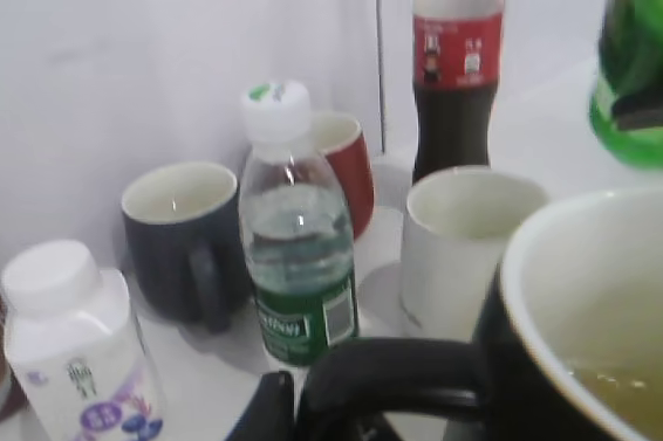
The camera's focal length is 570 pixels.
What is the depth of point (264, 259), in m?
0.289
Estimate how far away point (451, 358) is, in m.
0.087
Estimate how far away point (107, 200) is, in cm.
43.7
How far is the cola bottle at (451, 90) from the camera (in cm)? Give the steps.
Actual span ≈ 5.8 cm
Opposite edges: (414, 90), (496, 90)
Apparent span = 496 - 414 = 82 px
Distance from the camera = focal length * actual span / apparent span = 570 * 5.8 / 82 = 40.3 cm
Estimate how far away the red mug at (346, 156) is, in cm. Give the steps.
Actual span ≈ 8.9 cm
Opposite edges: (329, 113), (370, 216)
Apparent span = sqrt((370 - 329)^2 + (216 - 113)^2) = 111 px
Distance from the camera = focal length * actual span / apparent span = 570 * 8.9 / 111 = 45.7 cm
